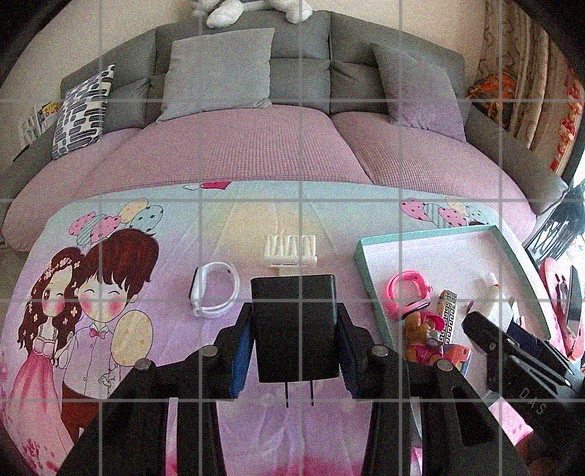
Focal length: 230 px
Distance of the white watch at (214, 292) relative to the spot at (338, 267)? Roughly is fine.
14 cm

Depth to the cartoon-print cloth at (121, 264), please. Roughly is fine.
23 cm

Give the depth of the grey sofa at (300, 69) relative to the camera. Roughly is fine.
65 cm

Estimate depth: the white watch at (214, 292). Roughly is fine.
22 cm

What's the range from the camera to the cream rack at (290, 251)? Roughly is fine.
21 cm

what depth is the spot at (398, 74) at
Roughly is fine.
56 cm

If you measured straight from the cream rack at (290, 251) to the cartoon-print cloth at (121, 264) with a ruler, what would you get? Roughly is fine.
22 cm

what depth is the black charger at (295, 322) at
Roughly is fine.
10 cm

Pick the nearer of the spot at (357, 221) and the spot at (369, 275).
The spot at (369, 275)

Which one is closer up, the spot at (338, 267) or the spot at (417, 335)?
The spot at (417, 335)

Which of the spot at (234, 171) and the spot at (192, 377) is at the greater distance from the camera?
The spot at (234, 171)

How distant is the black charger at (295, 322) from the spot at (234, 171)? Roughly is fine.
37 cm

